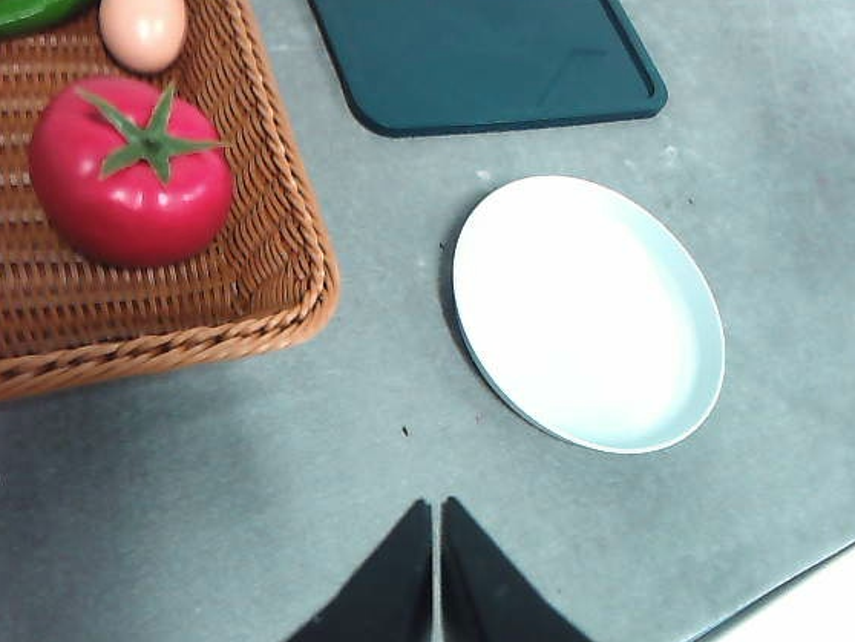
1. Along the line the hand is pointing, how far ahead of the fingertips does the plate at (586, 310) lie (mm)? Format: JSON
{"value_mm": 317}
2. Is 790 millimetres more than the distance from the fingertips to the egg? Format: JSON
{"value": true}
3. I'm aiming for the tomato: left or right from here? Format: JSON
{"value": "left"}
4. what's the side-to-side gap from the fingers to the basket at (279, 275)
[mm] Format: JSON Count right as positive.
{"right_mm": -76}
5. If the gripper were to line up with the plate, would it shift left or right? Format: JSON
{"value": "right"}
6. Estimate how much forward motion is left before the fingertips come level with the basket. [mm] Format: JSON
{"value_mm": 215}
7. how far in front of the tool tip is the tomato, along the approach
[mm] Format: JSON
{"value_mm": 187}
